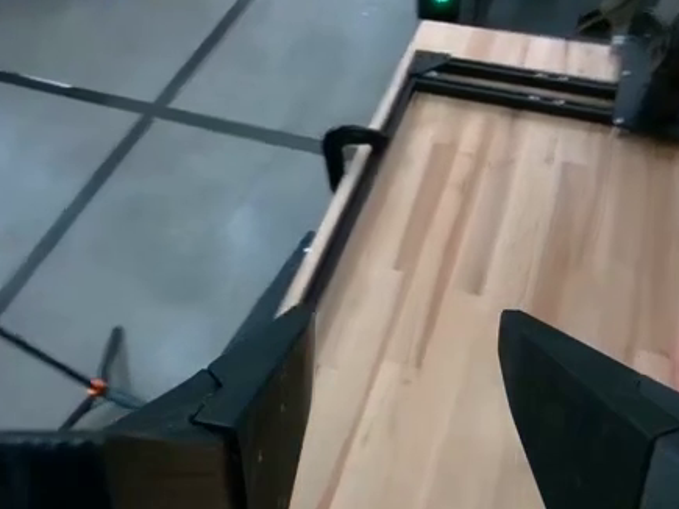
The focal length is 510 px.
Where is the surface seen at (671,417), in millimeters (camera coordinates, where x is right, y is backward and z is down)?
(41, -60, 20)

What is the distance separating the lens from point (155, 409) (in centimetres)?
6.5

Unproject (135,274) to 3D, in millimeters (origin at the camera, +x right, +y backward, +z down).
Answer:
(-682, -1730, 65)

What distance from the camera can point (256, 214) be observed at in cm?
181.3

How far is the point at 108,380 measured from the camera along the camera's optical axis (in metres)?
1.508

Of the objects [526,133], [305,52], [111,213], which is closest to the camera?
[526,133]

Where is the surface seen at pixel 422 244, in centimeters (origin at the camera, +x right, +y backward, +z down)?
(10.8, -65.4, -1.3)

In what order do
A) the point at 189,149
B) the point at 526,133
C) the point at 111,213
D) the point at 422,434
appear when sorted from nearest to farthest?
1. the point at 422,434
2. the point at 526,133
3. the point at 111,213
4. the point at 189,149

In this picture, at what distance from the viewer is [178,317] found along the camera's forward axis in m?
1.621

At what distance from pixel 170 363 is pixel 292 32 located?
164.9 cm

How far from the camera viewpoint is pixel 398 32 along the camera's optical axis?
91.03 inches

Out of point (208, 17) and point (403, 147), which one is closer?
point (403, 147)

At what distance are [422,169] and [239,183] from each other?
50.54 inches

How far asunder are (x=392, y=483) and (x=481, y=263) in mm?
280

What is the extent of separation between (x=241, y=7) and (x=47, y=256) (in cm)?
155.7

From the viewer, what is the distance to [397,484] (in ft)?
1.660

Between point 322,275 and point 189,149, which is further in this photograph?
point 189,149

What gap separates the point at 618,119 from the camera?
707 millimetres

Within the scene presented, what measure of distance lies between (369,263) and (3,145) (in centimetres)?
213.1

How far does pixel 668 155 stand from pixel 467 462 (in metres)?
0.517

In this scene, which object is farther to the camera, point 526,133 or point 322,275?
point 526,133

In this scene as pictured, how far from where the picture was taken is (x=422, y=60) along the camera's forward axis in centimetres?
82.0

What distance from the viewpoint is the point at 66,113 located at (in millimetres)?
2233
